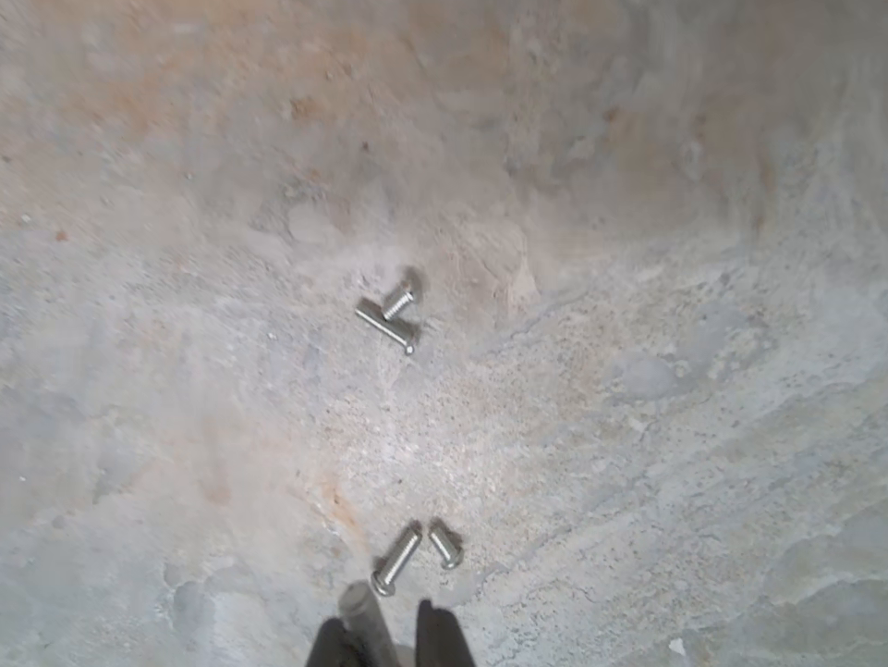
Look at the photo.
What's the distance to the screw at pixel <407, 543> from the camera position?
0.214 m
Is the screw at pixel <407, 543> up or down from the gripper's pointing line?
down
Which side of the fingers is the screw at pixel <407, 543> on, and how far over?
0.007 m to the right
